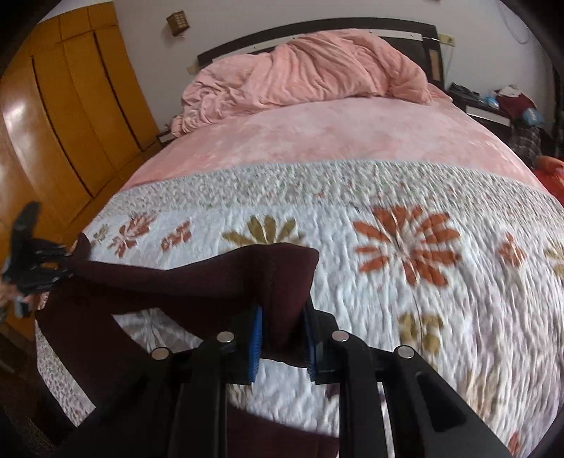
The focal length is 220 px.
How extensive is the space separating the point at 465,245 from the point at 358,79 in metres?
1.005

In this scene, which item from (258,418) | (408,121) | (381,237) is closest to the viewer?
(258,418)

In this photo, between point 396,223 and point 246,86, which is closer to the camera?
point 396,223

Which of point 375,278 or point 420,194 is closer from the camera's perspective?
point 375,278

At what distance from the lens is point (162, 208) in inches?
19.56

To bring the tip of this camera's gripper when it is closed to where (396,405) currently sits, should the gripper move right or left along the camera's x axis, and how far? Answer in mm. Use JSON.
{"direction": "right", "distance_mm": 35}

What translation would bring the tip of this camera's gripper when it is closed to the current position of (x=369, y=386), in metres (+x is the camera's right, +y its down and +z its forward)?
(0.025, 0.006, -0.080)

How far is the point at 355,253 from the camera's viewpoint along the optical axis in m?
0.274

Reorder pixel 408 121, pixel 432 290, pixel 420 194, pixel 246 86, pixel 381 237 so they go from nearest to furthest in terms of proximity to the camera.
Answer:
pixel 432 290
pixel 381 237
pixel 420 194
pixel 408 121
pixel 246 86

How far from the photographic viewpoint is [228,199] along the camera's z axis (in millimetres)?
436

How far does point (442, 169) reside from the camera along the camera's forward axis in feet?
1.156

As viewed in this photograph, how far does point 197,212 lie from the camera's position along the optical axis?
1.408 ft

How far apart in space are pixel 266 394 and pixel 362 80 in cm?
121.9

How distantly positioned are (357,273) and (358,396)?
220mm

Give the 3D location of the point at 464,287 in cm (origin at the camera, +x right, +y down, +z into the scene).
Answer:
(22.5, 5.8, 19.2)

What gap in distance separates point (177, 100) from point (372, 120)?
2048mm

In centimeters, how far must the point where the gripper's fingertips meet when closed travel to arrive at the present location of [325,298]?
13.0

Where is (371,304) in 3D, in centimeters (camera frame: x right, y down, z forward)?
(10.1, 7.3, 22.4)

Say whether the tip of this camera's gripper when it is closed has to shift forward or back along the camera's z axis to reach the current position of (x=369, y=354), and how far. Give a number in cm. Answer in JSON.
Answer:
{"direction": "back", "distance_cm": 6.6}

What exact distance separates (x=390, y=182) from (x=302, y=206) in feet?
0.581

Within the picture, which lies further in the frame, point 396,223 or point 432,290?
point 396,223

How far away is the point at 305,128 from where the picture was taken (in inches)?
26.03

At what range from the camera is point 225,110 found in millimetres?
1010

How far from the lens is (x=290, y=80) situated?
2.950 ft

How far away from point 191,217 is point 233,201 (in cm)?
9.5

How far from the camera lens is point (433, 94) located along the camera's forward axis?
80.3 centimetres

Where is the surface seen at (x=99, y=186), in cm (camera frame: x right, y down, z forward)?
(-165.0, -49.1, 139.9)
